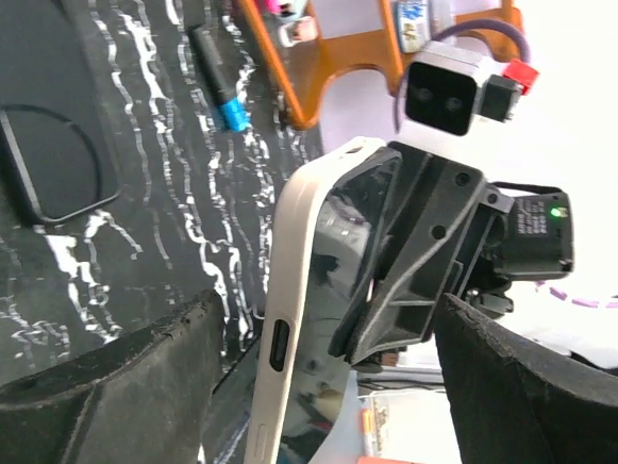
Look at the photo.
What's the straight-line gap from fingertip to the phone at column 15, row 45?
9.3 inches
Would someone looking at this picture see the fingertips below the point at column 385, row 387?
no
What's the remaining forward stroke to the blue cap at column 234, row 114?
12.6 inches
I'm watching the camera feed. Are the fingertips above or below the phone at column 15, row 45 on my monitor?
below
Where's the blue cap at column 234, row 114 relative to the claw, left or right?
left
